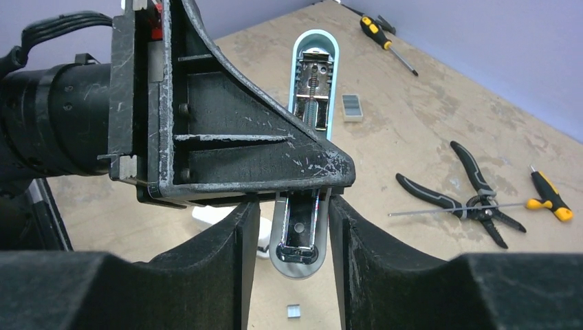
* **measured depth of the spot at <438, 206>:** 40.9 cm
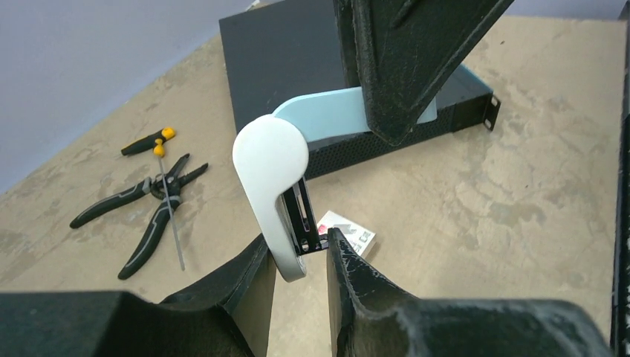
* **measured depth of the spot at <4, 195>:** 45.5 cm
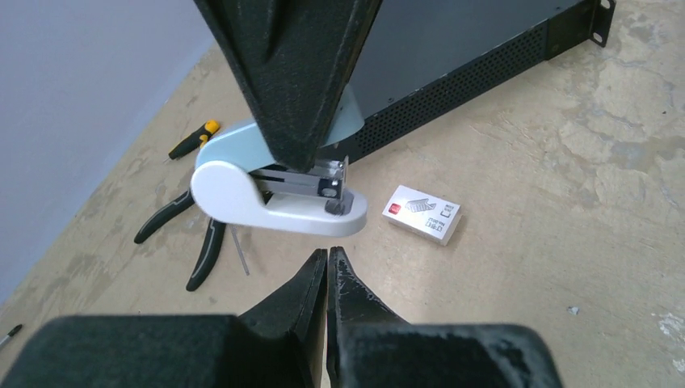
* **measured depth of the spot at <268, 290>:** 30.5 cm
